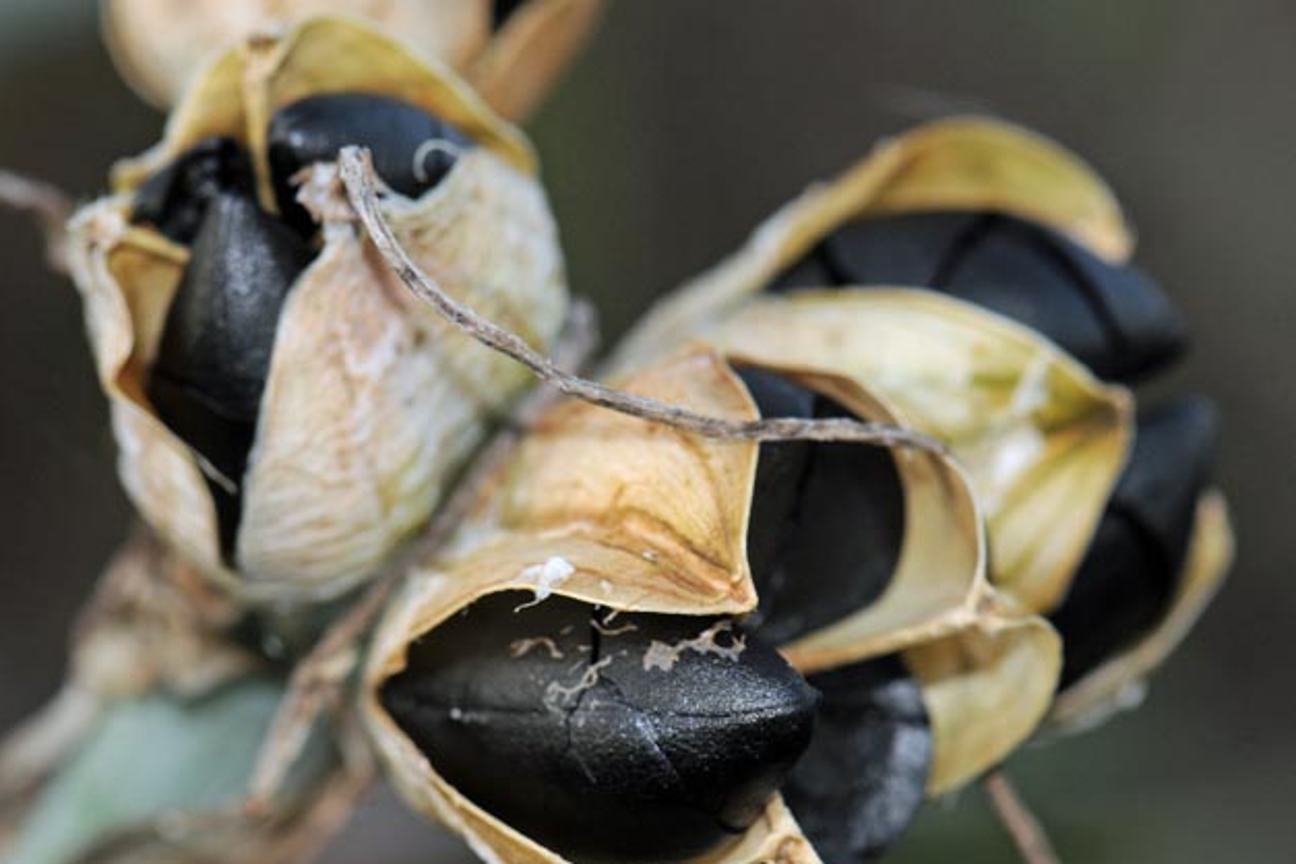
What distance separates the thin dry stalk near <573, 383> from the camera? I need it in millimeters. The camera is 97mm from the thin dry stalk near <573, 383>.
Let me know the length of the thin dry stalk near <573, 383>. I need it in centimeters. close to 2.4cm
